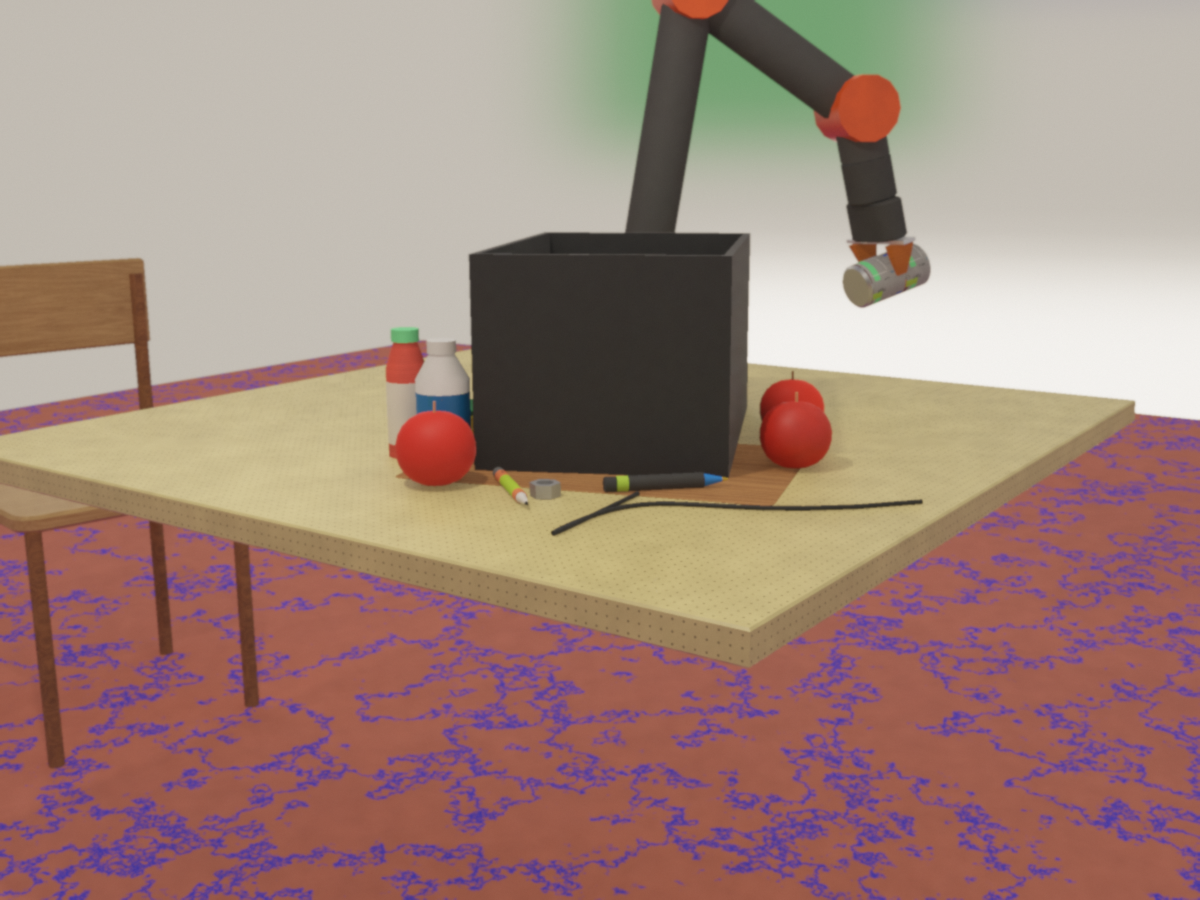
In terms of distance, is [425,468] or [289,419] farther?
[289,419]

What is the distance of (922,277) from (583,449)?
0.834 m

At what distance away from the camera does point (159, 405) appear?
5.691m

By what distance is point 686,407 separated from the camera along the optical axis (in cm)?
129.6

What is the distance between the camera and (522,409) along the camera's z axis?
1.323 m

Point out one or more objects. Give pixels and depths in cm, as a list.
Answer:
- marker (659, 482): 125.4 cm

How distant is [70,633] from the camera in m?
2.968

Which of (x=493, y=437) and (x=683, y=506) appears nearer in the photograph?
(x=683, y=506)

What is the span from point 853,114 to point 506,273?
2.467ft

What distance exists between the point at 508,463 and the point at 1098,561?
2.552m

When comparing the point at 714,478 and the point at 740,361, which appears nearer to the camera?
the point at 714,478

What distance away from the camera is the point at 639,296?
128.0cm

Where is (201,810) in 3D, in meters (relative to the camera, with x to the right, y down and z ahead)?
(-0.656, 0.594, 2.160)

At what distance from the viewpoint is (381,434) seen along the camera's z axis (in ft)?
4.996

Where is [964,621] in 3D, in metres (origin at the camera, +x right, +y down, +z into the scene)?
(0.838, 0.394, 3.014)

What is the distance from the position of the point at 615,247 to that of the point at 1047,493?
113.63 inches

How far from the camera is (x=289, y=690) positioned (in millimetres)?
2644

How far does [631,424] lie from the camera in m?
1.309
